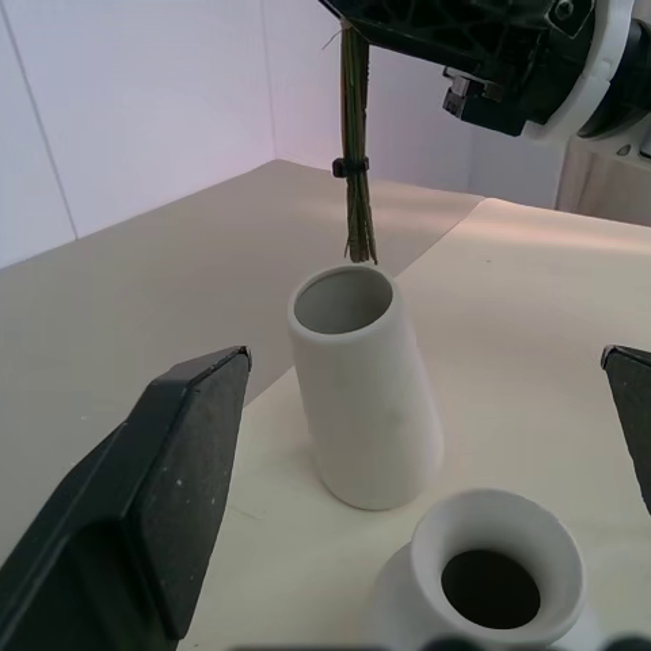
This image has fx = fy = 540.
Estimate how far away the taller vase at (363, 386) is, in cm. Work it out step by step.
True size ≈ 14.0 cm
Edge pixels: (334, 267), (394, 507)
Apparent size = √((394 - 334)² + (507 - 267)²) = 247 px
Distance = focal length × true size / apparent size = 540 × 14.0 / 247 = 30.6 cm
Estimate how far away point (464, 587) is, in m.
0.159
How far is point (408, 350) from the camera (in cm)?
26.9
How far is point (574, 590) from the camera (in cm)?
13.7
